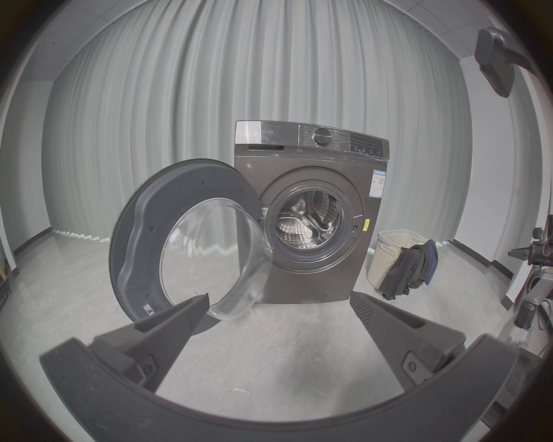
How far away from the viewer does the point at (178, 166) sit? In mm, please.
Answer: ~240 mm
Tell me how far into the scene the point at (222, 334) sits, measured from the camera. In mm, please.
Answer: ~558 mm
What distance separates the point at (201, 213) from the camera? In mm, please.
Answer: ~290 mm
Need the farther of the point at (375, 150) and the point at (250, 331) from the camera.
Answer: The point at (250, 331)
